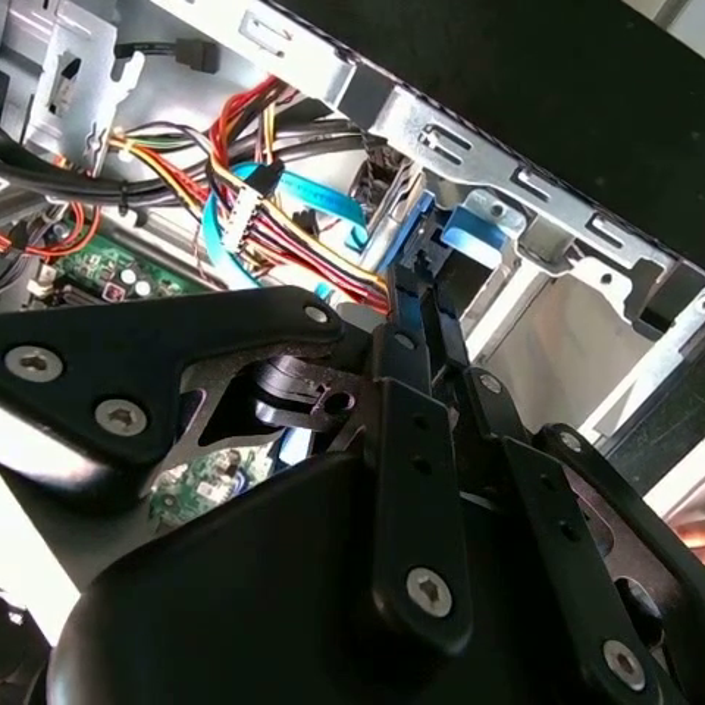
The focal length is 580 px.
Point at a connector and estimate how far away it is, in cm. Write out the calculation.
Pixel: (199, 55)
Edge pixels: (175, 57), (219, 57)
Span in the image = 219 - 175 = 44 px
Physical span: about 2.1 cm
Depth = focal length * physical span / span in the image = 580 * 2.1 / 44 = 27.7 cm
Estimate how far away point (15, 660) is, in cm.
32.9
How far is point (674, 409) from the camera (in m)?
0.156
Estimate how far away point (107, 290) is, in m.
0.318
